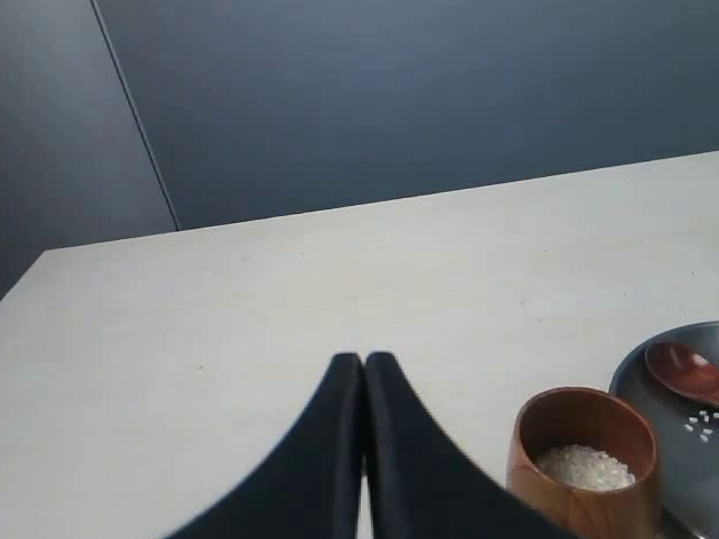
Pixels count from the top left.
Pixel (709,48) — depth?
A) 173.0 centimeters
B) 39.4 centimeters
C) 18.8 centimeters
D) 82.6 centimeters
D) 82.6 centimeters
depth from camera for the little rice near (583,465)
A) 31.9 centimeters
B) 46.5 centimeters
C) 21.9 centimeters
A) 31.9 centimeters
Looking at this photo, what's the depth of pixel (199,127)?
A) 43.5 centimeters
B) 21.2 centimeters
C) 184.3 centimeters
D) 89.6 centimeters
D) 89.6 centimeters
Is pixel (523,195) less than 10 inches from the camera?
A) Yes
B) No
B) No
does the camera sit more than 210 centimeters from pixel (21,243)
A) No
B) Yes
A) No
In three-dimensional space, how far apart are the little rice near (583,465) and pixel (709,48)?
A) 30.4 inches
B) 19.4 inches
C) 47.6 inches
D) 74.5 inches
A) 30.4 inches
